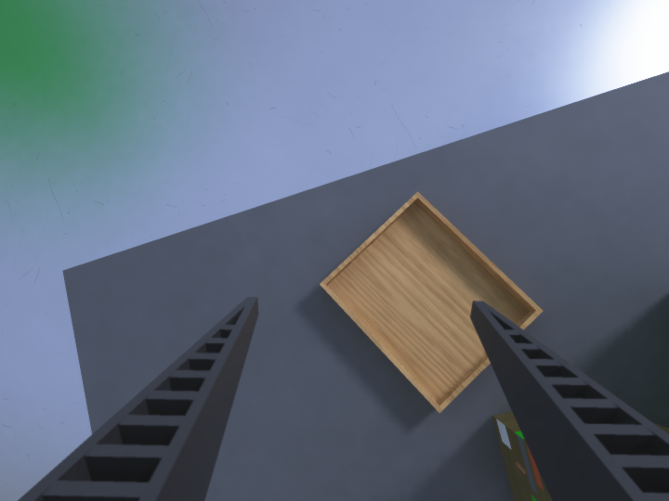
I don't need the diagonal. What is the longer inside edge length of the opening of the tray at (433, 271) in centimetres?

9.0 cm.

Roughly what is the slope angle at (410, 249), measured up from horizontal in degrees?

0°.

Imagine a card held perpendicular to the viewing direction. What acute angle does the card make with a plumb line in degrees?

79°.

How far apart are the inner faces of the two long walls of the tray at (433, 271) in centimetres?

7.4 cm.

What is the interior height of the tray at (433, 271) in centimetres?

0.9 cm.

